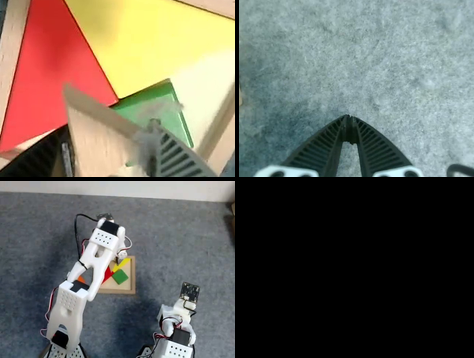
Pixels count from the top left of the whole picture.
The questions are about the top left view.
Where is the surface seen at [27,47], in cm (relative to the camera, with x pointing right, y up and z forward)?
(-4.0, 1.8, 15.7)

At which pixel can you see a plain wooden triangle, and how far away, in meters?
[97, 132], 0.117 meters

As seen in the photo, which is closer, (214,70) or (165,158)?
(165,158)

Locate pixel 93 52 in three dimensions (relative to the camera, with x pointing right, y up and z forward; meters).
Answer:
(-0.011, 0.016, 0.158)

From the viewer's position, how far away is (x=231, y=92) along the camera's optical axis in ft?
0.572

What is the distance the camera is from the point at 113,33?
0.155 meters

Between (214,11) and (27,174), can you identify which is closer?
(27,174)

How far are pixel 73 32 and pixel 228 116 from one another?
8.5cm

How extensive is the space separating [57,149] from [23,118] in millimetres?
62

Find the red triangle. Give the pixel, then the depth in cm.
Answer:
(49,69), 16.2 cm

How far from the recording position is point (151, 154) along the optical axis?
11.2 cm

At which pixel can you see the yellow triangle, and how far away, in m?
(147, 33), 0.155 m

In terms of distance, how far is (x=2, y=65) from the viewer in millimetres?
162

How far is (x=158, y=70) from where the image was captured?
0.162 meters

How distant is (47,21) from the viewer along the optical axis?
15.2 cm

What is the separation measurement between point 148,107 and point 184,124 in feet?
0.070

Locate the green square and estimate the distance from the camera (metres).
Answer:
(167, 103), 0.169 metres

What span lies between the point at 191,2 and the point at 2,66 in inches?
3.49

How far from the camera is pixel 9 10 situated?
151 mm

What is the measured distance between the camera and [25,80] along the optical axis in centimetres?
16.4
